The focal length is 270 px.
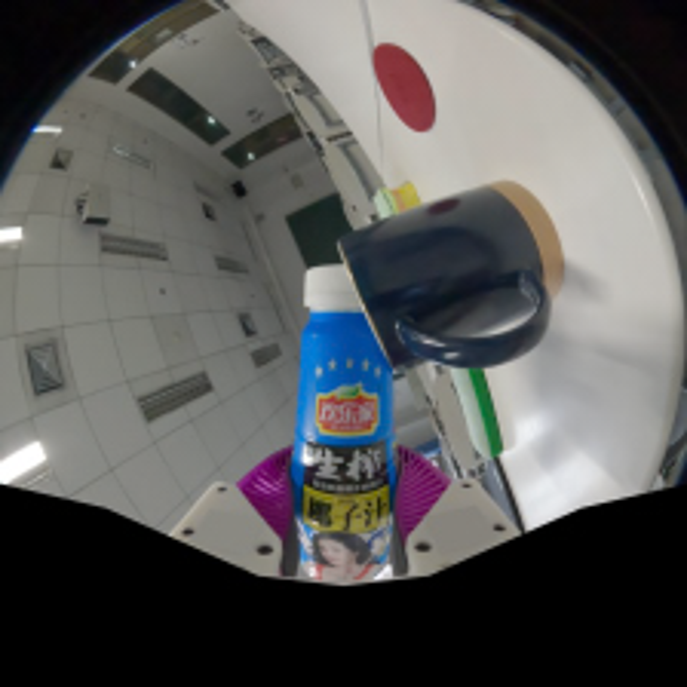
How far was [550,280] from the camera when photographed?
5.37 inches

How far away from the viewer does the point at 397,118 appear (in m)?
0.252

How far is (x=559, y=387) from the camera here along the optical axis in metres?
0.189

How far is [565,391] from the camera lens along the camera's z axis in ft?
0.583

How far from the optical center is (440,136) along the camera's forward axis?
195mm

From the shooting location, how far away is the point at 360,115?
14.96 inches

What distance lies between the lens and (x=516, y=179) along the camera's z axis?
0.131m

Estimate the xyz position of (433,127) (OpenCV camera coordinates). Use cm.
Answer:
(9.1, -21.8, 19.2)

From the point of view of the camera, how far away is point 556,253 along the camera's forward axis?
0.411 feet

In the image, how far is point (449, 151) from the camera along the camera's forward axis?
0.201 meters
